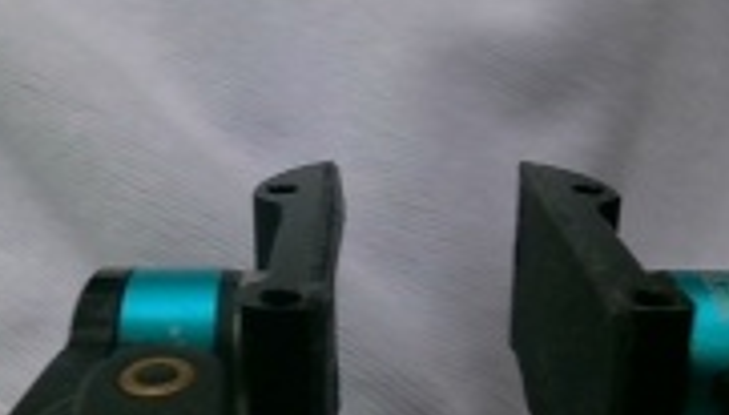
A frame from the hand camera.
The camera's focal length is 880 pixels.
Report the depth value at pixel (300, 211).
The distance from the camera to pixel (300, 211) is 93 mm.

Tell me if pixel (66, 54) is nearer to the camera than 80 mm. Answer yes or no.
No

Compared with pixel (324, 404), is pixel (469, 18) farther from the camera? Answer yes or no.
Yes

Pixel (561, 42) is how far from the camera?
The camera is separated from pixel (561, 42) by 175 mm.

distance from camera to pixel (54, 271)?
In camera coordinates, pixel (54, 271) has a depth of 153 mm.

From where this photo was taken, how far away is pixel (505, 199)?
The distance between the lens and pixel (505, 199) is 162 mm.

Give the 3D distance separating pixel (505, 199) and pixel (469, 18).
The Euclidean distance from pixel (505, 199) to pixel (469, 18) measures 40 mm.

